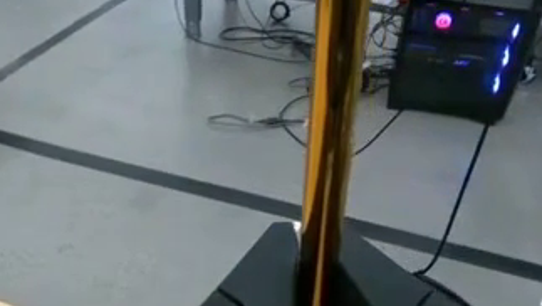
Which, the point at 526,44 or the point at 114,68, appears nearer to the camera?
the point at 526,44

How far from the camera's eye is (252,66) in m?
2.452

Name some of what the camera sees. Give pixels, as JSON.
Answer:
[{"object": "stem", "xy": [333, 66]}]

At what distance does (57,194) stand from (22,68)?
903 mm

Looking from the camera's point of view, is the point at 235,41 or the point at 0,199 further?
the point at 235,41

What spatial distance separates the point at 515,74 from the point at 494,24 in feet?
0.708

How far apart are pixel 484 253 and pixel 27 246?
51.84 inches

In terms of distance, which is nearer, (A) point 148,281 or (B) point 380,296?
(B) point 380,296

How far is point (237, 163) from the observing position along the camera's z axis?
1878 millimetres

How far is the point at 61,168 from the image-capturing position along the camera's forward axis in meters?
1.798

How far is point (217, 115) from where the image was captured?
83.32 inches

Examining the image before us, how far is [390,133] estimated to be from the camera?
2083mm

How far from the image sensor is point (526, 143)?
2081mm

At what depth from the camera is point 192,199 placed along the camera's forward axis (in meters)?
1.720

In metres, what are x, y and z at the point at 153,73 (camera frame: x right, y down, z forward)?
(-0.517, -0.348, 2.360)

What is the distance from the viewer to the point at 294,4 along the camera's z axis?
2.947 meters

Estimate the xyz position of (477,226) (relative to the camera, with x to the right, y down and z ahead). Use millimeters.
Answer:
(635, 226, 1701)

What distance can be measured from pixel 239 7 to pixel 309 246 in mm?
3022
